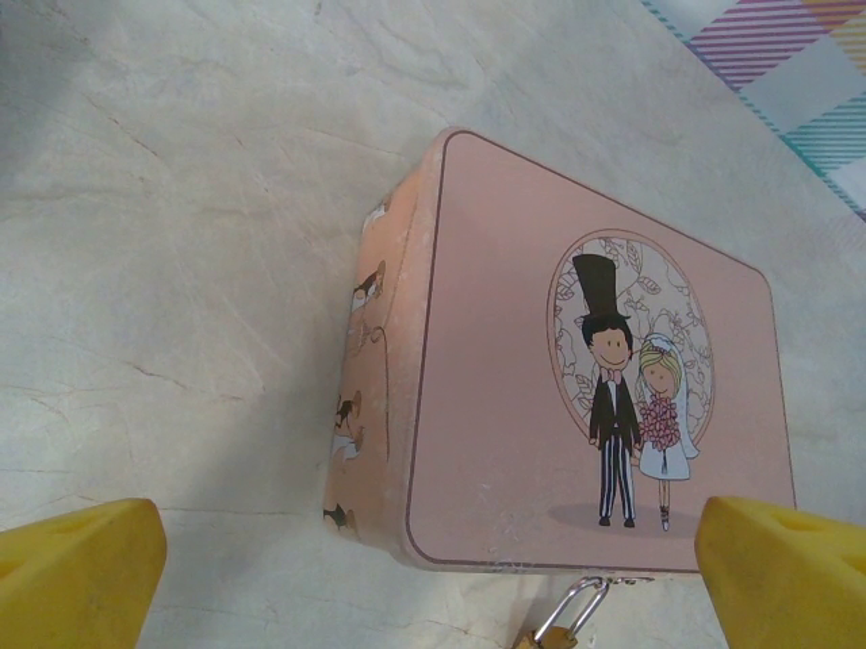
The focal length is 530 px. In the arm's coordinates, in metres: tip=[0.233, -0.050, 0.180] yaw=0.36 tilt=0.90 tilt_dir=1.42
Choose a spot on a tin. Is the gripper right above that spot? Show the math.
Tin: at (514, 407)
Where the gripper would land: (228, 508)
Gap right in the image ≈ 0.087 m
Gap up in the image ≈ 0.038 m
Image right, in the arm's axes = (cos(yaw), sin(yaw)) = (cos(0.36), sin(0.36)) = (0.936, 0.352)
Image up, in the arm's axes = (-sin(yaw), cos(yaw)) = (-0.352, 0.936)
Move = gap right * image right + gap up * image up = 0.087 * (0.936, 0.352) + 0.038 * (-0.352, 0.936) = (0.068, 0.066) m
Target = tip + move = (0.233, -0.050) + (0.068, 0.066) = (0.301, 0.016) m
Distance to move = sqrt(0.068^2 + 0.066^2) = 0.095 m
Lined up (within 0.02 m)? 0.095 >= 0.02, so no
